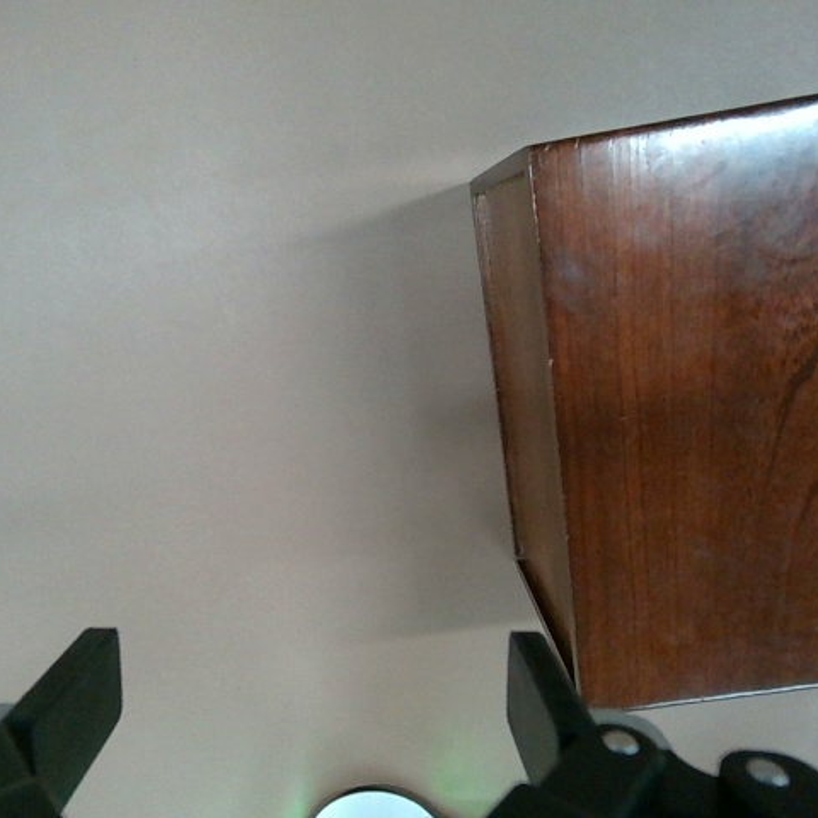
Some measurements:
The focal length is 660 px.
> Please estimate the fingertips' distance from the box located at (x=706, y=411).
29.4 cm
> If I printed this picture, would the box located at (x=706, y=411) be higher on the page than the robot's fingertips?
yes
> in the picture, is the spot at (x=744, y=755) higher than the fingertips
no
